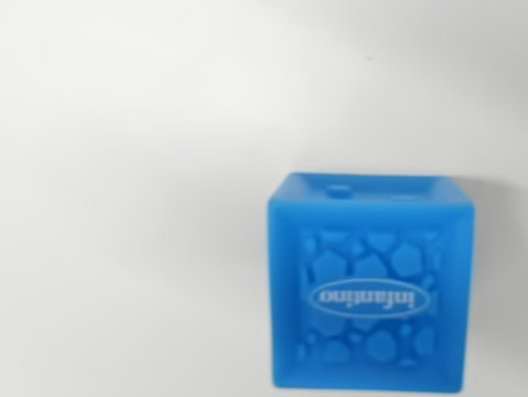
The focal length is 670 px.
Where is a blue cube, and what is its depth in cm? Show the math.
Position in the image: (370, 251)
Opposite edges: (270, 279), (468, 284)
Span in pixels = sqrt((468 - 270)^2 + (284 - 279)^2) = 198 px
True span ≈ 5.3 cm
Depth = focal length * true span / span in pixels = 670 * 5.3 / 198 = 17.9 cm
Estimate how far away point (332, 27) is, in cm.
21.1
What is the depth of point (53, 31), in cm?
21.2
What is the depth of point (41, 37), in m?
0.213
